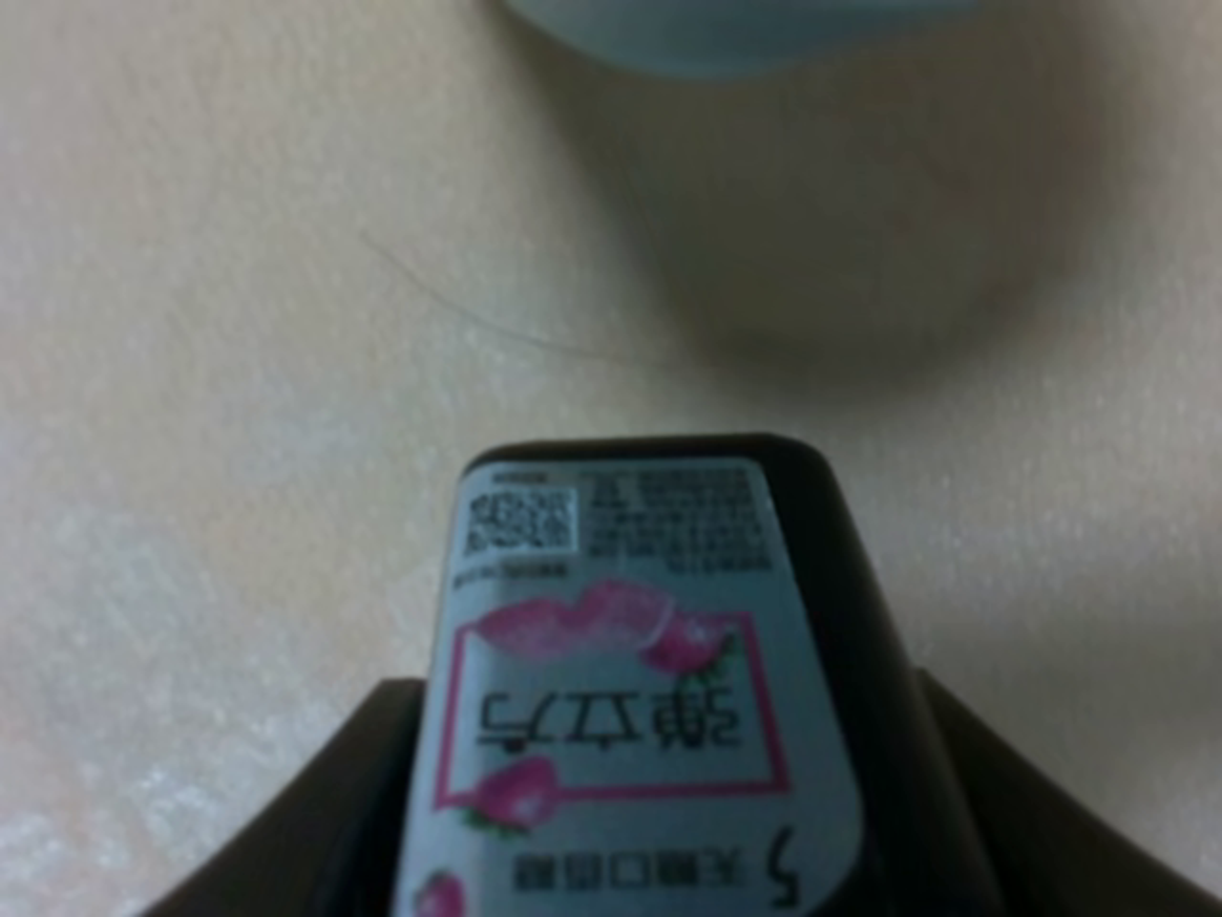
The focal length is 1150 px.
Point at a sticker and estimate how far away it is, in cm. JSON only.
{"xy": [631, 753], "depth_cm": 8.1}
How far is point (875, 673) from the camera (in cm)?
9.0
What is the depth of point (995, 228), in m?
0.147
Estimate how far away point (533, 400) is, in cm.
15.2
